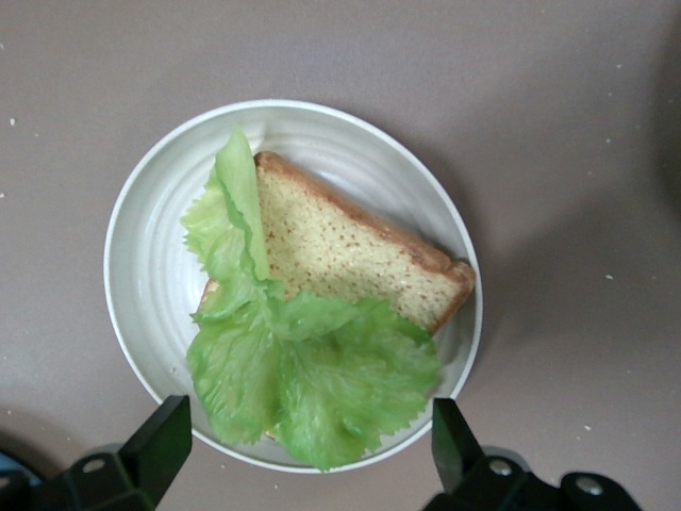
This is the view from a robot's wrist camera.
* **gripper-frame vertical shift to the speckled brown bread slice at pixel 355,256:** up by 5.7 centimeters
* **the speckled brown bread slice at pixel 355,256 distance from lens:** 19.0 centimeters
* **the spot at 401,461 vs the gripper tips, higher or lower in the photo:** lower
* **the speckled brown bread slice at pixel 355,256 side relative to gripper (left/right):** right
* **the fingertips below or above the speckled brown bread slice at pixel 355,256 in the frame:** below
